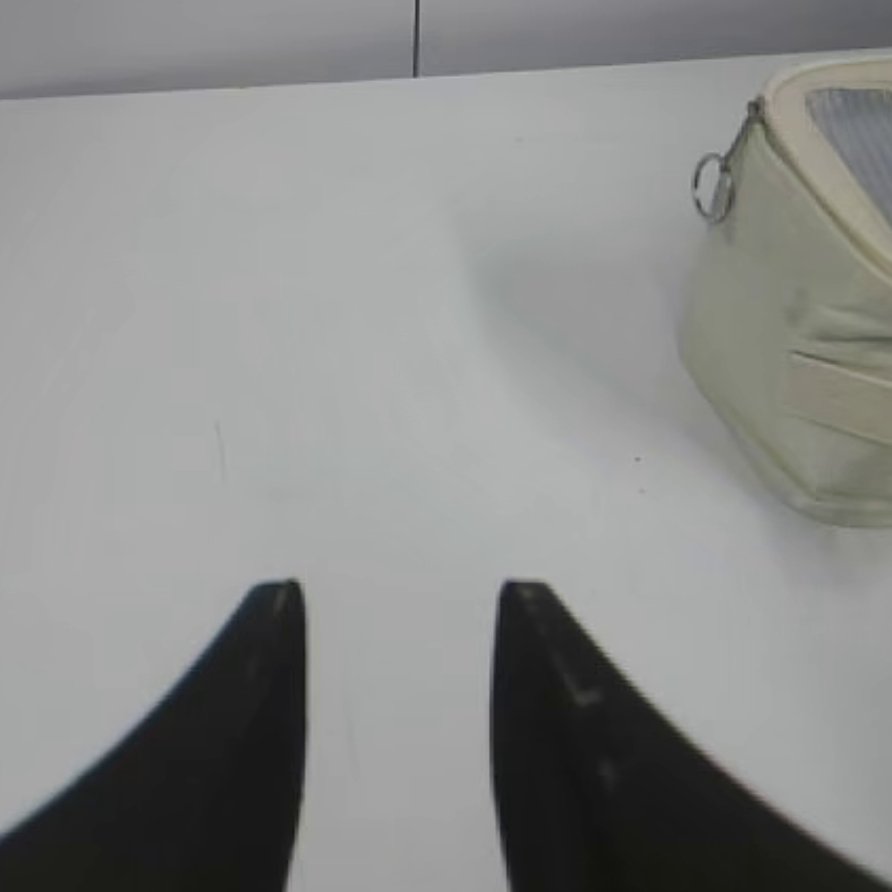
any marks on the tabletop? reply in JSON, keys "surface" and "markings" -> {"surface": "white tabletop", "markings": ["faint thin scratches or lines", "a couple of small dark specks"]}
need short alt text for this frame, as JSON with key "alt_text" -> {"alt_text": "Wrist camera view of two dark gripper fingers over a white table, with a pale zippered pouch partly in view at the right"}
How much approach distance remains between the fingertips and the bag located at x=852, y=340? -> Approximately 10.4 inches
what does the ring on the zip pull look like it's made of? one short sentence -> The ring looks like it's made of metal.
